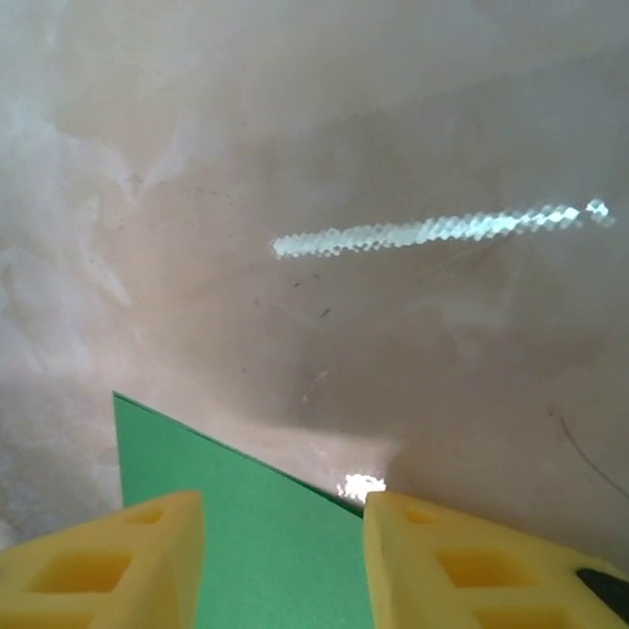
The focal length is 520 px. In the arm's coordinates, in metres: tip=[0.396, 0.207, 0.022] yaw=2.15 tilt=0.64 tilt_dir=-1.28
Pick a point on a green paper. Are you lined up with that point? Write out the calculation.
Green paper: at (283, 569)
Where the gripper would land, going straight down: (311, 491)
Offset right in the picture ≈ -0.008 m
Offset up in the picture ≈ -0.023 m
Picture right, in the arm's axes = (cos(yaw), sin(yaw)) = (cos(2.15), sin(2.15)) = (-0.547, 0.837)
Picture up, in the arm's axes = (-sin(yaw), cos(yaw)) = (-0.837, -0.547)
Move = offset right × picture right + offset up × picture up = -0.008 × (-0.547, 0.837) + (-0.023) × (-0.837, -0.547) = (0.024, 0.006) m
Goal = tip + move = (0.396, 0.207) + (0.024, 0.006) = (0.420, 0.213) m
Distance to move = √(0.024² + 0.006²) = 0.025 m
Lined up (within 0.02 m)? 0.025 ≥ 0.02, so no
